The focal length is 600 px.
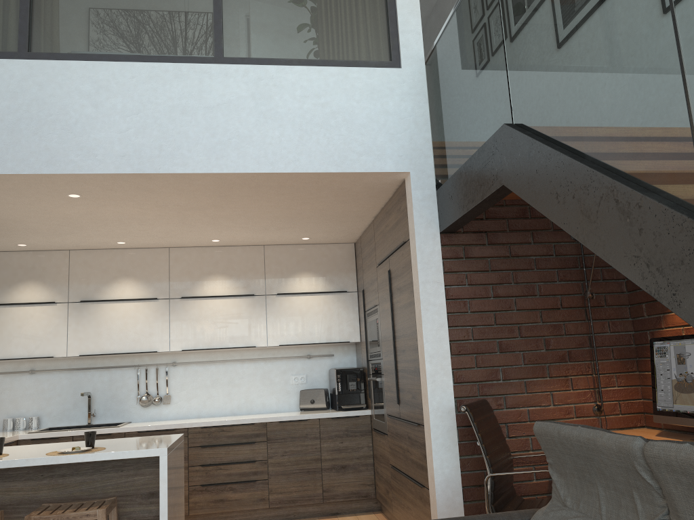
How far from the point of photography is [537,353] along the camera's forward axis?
144 inches

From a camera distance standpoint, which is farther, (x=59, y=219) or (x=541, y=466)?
(x=59, y=219)

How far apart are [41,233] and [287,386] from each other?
2.52 m

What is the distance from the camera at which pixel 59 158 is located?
11.3 feet

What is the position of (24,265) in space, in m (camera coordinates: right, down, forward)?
(-2.84, 0.04, 5.28)

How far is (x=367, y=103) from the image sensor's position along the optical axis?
3796 millimetres

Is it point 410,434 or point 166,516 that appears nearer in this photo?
point 166,516

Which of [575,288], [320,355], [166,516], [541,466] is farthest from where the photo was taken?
[320,355]

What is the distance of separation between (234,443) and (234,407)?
0.63m

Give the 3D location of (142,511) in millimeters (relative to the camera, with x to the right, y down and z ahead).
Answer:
(-1145, 1411, 3367)

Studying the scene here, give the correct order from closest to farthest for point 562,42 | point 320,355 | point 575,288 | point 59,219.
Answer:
point 562,42 < point 575,288 < point 59,219 < point 320,355

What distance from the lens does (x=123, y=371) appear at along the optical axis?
554 cm

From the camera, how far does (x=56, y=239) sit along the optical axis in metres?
4.95

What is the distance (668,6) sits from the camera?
1724 mm

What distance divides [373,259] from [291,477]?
6.41 feet

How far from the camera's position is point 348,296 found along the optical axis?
5.67 metres

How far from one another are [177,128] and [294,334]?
8.17 ft

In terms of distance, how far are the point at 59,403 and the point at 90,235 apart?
5.44 ft

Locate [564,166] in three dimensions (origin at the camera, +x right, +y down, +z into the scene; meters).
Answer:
(0.81, -0.35, 2.23)

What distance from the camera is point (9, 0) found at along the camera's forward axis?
3613 millimetres

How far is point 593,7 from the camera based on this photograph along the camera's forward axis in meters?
2.09

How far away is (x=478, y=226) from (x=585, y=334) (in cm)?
94

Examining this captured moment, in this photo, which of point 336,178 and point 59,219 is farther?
point 59,219
